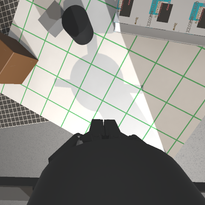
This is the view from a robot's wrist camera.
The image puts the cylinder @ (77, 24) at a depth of 17.4 centimeters.
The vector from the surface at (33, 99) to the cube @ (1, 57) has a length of 9.2 centimeters.
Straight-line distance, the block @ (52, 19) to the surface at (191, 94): 25.9 centimeters.
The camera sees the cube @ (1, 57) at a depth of 17.6 centimeters.
